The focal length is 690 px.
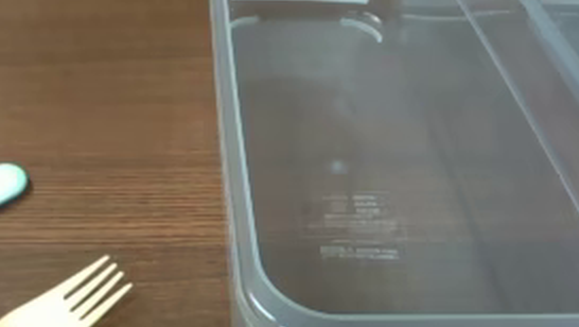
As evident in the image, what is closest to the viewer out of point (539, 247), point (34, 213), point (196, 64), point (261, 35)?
point (34, 213)

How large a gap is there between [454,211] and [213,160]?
0.389ft

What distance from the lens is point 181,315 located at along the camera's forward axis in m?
0.273

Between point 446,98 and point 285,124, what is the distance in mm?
97

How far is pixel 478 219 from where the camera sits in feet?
1.095

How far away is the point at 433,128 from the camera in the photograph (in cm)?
38.1

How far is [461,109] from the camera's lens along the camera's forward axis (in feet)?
1.273

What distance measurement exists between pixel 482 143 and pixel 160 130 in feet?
0.553

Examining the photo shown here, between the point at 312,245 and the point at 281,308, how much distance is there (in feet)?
0.443

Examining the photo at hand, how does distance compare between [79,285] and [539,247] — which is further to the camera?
[539,247]

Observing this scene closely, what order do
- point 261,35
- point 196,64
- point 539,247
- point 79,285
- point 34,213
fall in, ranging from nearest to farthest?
point 79,285, point 34,213, point 539,247, point 196,64, point 261,35

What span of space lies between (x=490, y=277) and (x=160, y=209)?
0.489 ft

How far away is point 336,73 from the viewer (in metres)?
0.408

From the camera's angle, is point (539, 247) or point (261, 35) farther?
point (261, 35)

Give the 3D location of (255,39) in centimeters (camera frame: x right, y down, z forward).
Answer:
(-2.2, -7.7, 42.5)

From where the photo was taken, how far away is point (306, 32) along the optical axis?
0.435 m

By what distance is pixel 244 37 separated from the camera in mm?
425

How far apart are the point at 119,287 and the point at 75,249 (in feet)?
0.094

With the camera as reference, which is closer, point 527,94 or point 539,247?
point 527,94

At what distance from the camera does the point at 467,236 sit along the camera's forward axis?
0.326 m

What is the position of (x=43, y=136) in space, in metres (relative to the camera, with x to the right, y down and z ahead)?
(-0.125, -0.013, 0.338)

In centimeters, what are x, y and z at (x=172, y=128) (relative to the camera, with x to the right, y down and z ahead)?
(-6.1, -1.8, 35.5)

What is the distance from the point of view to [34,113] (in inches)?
13.80
